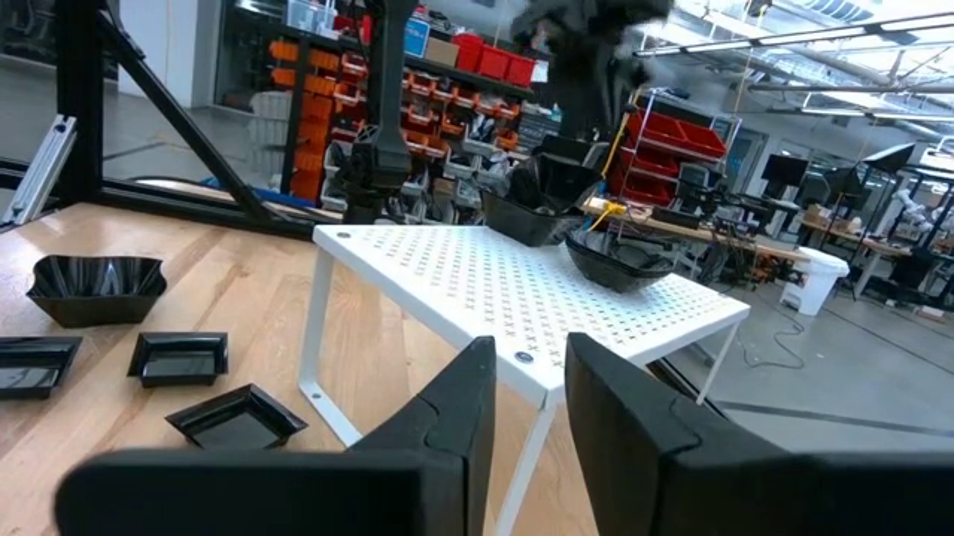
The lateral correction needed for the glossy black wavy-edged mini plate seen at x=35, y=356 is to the left.
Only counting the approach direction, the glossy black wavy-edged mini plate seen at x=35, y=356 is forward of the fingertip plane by 0.189 metres.
